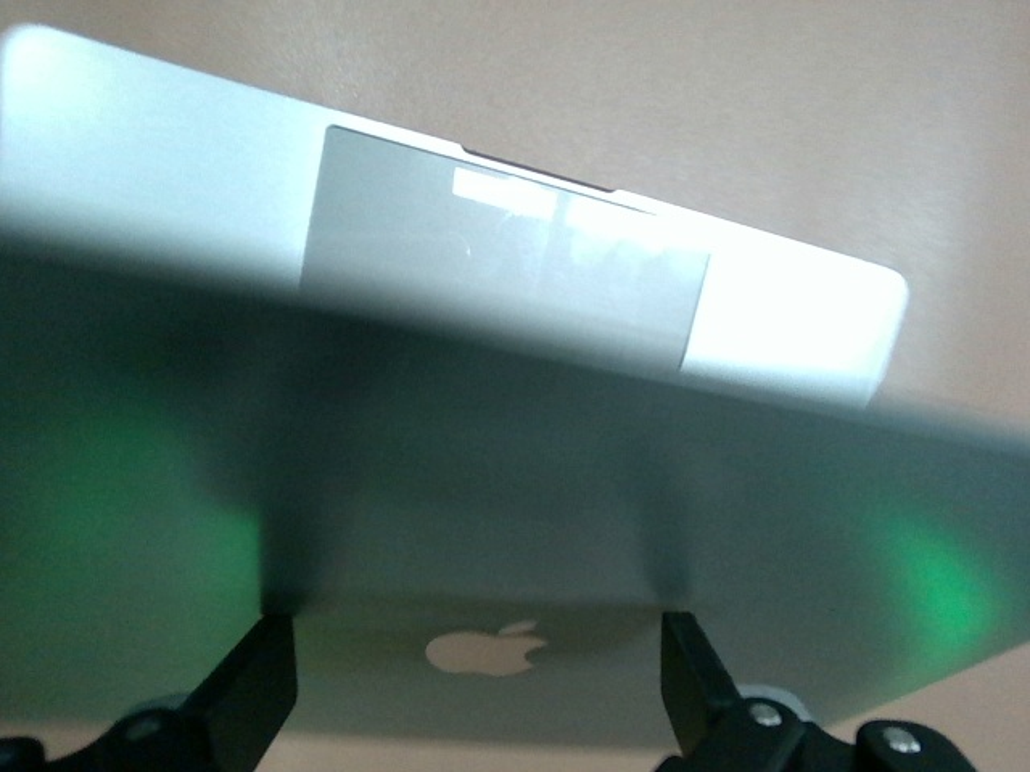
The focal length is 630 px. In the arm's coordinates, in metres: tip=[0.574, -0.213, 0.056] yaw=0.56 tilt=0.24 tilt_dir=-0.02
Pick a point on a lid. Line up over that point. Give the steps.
Lid: pixel (515, 483)
Going straight down, the gripper lands at: (480, 628)
Gap right in the image ≈ 0.001 m
Gap up in the image ≈ 0.058 m
Image right, in the arm's axes = (cos(yaw), sin(yaw)) = (cos(0.56), sin(0.56)) = (0.847, 0.531)
Image up, in the arm's axes = (-sin(yaw), cos(yaw)) = (-0.531, 0.847)
Move = gap right * image right + gap up * image up = 0.001 * (0.847, 0.531) + 0.058 * (-0.531, 0.847) = (-0.030, 0.050) m
New position = tip + move = (0.574, -0.213) + (-0.030, 0.050) = (0.544, -0.163) m
Length of the move = sqrt((-0.030)^2 + 0.050^2) = 0.058 m
Lined up already (within 0.02 m)? 0.058 >= 0.02, so no
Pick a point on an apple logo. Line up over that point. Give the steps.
Apple logo: pixel (478, 648)
Going straight down, the gripper lands at: (480, 628)
Gap right in the image ≈ -0.001 m
Gap up in the image ≈ -0.003 m
Image right, in the arm's axes = (cos(yaw), sin(yaw)) = (cos(0.56), sin(0.56)) = (0.847, 0.531)
Image up, in the arm's axes = (-sin(yaw), cos(yaw)) = (-0.531, 0.847)
Move = gap right * image right + gap up * image up = -0.001 * (0.847, 0.531) + (-0.003) * (-0.531, 0.847) = (0.001, -0.003) m
New position = tip + move = (0.574, -0.213) + (0.001, -0.003) = (0.575, -0.216) m
Length of the move = sqrt(0.001^2 + (-0.003)^2) = 0.003 m
Lined up already (within 0.02 m)? 0.003 < 0.02, so yes
